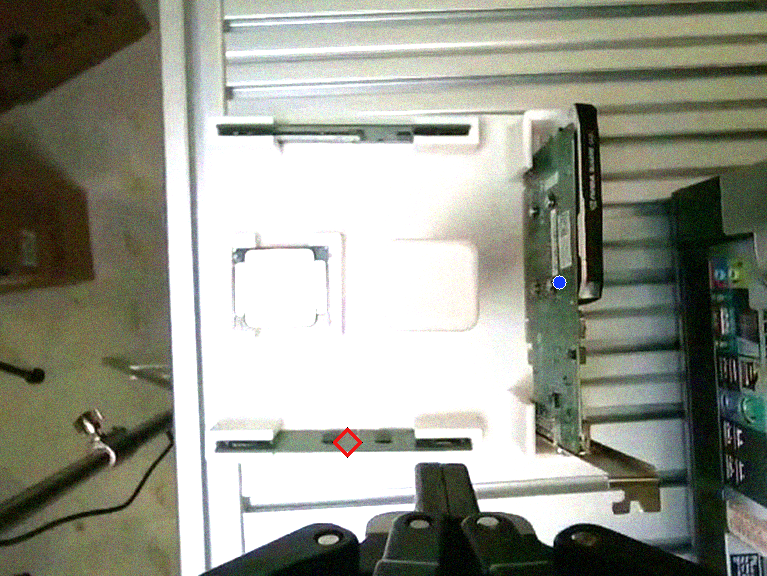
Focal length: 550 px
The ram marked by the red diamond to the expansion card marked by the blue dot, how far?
13.9 cm.
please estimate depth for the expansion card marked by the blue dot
25.5 cm.
